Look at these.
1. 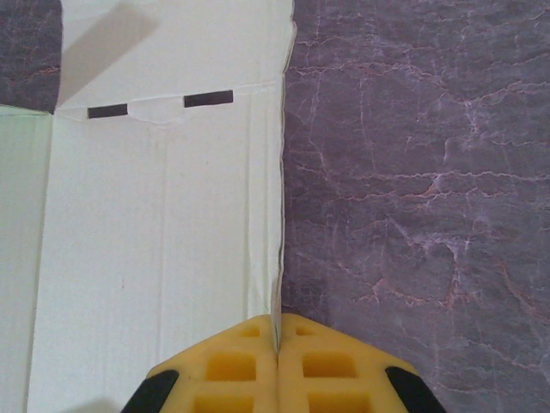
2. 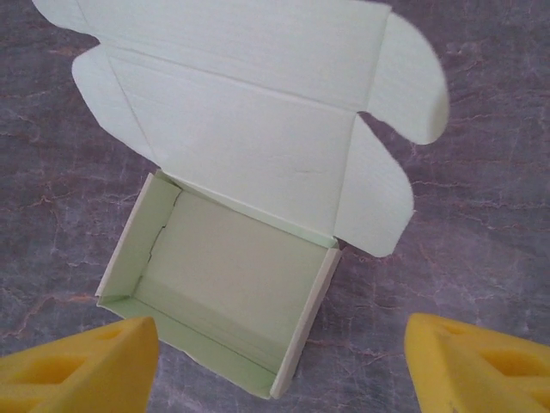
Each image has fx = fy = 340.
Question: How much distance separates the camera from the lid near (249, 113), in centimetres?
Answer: 16.2

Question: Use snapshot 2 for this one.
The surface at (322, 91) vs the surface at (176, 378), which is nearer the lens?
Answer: surface at (322, 91)

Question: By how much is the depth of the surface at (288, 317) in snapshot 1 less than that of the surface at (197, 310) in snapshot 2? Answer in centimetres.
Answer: 17.9

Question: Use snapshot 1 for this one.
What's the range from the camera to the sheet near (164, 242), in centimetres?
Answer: 11.9

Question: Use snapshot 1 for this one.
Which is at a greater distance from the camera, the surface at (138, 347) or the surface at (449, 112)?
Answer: surface at (449, 112)

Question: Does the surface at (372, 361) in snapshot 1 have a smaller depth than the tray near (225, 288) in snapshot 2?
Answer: yes

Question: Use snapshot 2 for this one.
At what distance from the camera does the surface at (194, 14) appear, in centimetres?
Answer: 13.5

